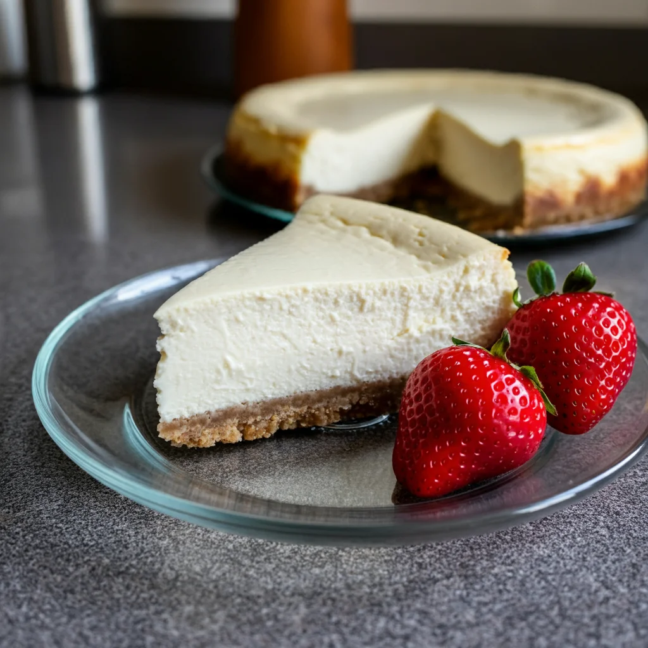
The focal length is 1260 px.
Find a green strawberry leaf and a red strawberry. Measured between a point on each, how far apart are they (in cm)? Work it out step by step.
Green strawberry leaf: pixel (538, 386), depth ≈ 32.8 cm
Red strawberry: pixel (574, 345), depth ≈ 34.4 cm
Offset in the image plane ≈ 1.6 cm
Depth offset = 34.4 - 32.8 = 1.6 cm
Total distance = sqrt(offset in the image plane^2 + depth offset^2) = sqrt(1.6^2 + 1.6^2) = 2.3 cm
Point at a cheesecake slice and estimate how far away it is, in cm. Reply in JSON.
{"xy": [323, 321], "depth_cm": 37.4}
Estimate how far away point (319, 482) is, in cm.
33.7
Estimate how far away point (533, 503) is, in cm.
30.3
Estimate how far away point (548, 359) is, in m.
0.35
